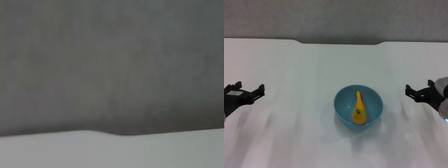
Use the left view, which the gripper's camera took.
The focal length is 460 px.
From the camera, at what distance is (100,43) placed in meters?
0.478

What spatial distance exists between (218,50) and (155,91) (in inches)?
3.19

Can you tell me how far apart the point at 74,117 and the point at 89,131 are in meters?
0.023

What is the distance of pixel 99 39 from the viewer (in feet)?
1.559

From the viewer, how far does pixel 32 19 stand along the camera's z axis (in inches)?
17.77

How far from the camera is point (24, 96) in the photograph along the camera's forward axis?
19.61 inches

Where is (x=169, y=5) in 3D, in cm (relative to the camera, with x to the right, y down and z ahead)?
(5.7, -7.9, 46.9)

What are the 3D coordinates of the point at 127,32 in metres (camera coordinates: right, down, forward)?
(0.016, -0.054, 0.476)

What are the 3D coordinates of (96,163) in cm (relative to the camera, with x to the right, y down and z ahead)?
(-1.6, 8.3, 47.9)

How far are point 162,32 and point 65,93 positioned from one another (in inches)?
4.90

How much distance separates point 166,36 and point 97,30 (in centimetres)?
7.4

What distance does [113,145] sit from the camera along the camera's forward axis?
50.8 centimetres

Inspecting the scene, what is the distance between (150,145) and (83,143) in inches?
2.91

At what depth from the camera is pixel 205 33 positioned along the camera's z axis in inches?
19.43

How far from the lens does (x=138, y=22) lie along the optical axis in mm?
473

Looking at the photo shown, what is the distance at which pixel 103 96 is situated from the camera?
514 mm

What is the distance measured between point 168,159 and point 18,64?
18.8cm

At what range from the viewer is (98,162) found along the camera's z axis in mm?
481
